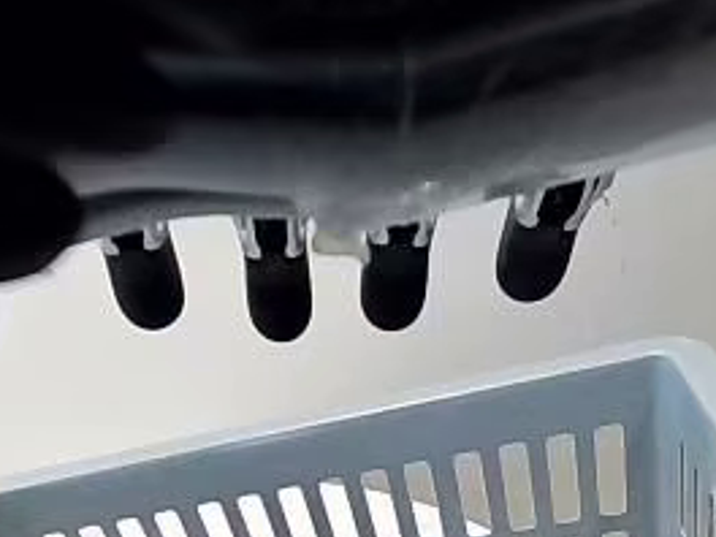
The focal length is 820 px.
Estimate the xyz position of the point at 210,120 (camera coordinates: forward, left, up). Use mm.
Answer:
(66, 12, 11)

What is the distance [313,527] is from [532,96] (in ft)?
0.80

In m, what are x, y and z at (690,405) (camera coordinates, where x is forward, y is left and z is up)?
(0.228, -0.089, -0.038)

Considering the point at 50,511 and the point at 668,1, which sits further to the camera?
the point at 50,511

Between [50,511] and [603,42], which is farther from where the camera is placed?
[50,511]

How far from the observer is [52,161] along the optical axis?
0.199 feet

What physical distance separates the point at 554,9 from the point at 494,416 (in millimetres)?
221

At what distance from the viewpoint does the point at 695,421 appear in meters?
0.22

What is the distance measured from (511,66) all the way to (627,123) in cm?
1.1

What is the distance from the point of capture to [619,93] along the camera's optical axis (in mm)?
68

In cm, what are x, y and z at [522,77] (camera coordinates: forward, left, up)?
(6.6, -1.2, 1.4)

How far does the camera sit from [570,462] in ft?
0.96

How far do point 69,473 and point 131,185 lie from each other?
0.829ft

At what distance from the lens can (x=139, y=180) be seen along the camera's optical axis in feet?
0.23

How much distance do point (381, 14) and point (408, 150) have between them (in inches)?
0.43

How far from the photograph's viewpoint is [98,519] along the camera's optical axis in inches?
11.51

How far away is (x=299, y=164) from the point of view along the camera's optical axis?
2.80 inches

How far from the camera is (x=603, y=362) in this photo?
261 millimetres

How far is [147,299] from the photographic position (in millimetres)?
189
